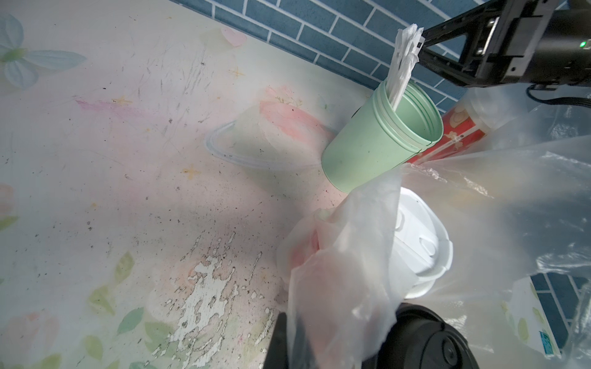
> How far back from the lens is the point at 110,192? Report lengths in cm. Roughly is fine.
25 centimeters
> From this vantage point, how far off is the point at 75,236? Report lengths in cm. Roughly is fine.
22 centimeters
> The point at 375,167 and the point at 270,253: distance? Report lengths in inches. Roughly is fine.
8 inches
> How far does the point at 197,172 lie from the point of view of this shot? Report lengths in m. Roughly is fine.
0.30 meters
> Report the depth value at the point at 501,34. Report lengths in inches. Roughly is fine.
7 inches
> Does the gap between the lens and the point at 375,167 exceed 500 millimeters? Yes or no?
no
